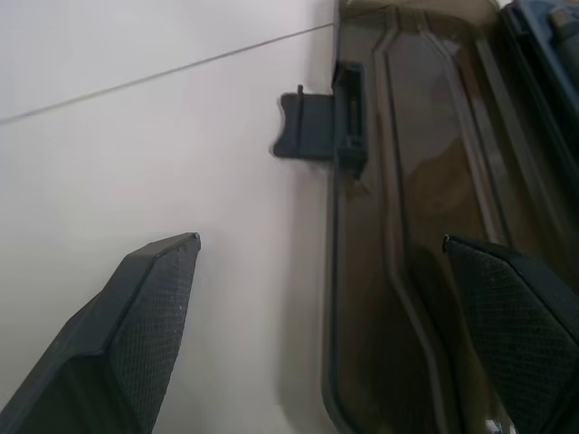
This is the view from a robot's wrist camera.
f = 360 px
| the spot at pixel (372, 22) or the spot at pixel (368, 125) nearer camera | the spot at pixel (368, 125) |
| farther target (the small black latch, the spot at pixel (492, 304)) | the small black latch |
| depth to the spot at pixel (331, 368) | 8.7 cm |
